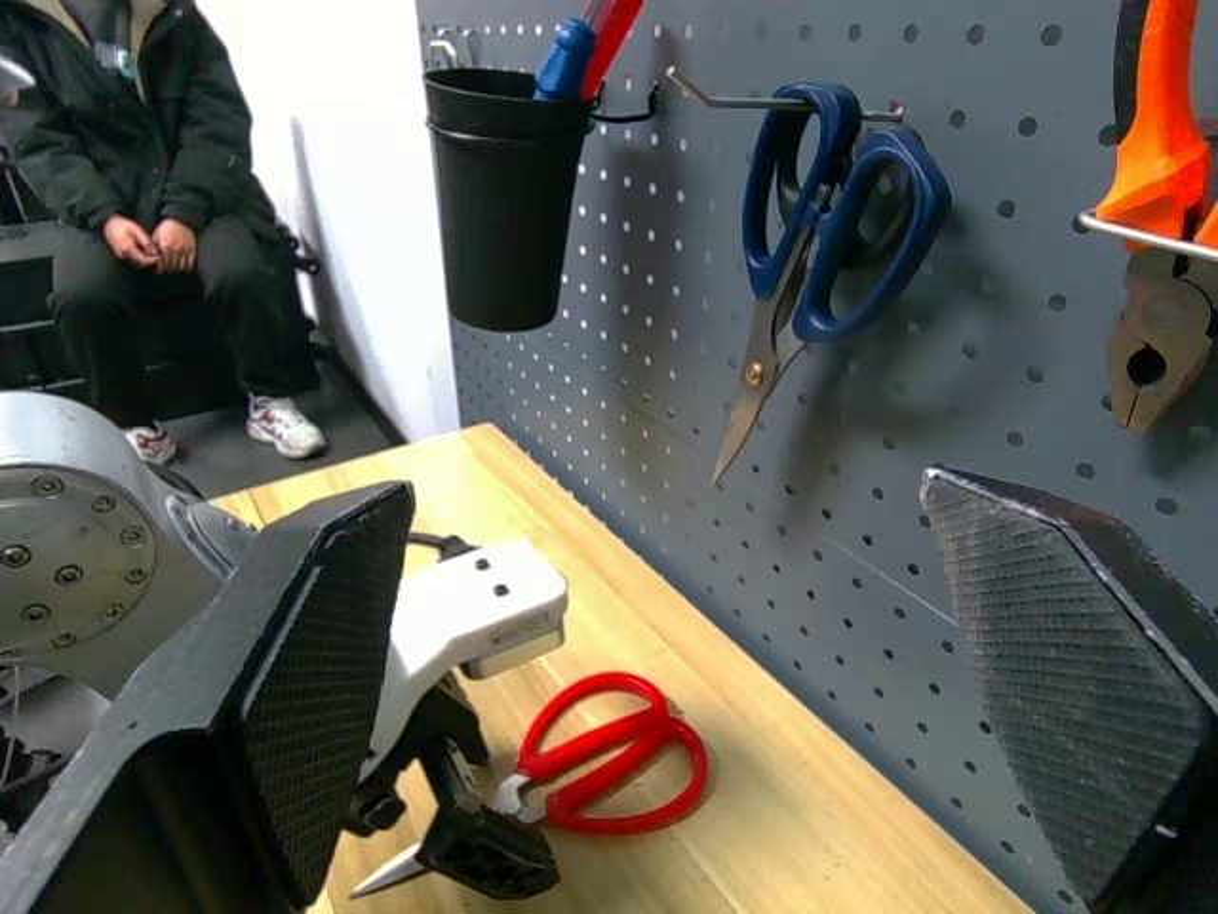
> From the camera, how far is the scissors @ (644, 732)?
38.8 cm
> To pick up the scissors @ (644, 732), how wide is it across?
9.5 cm
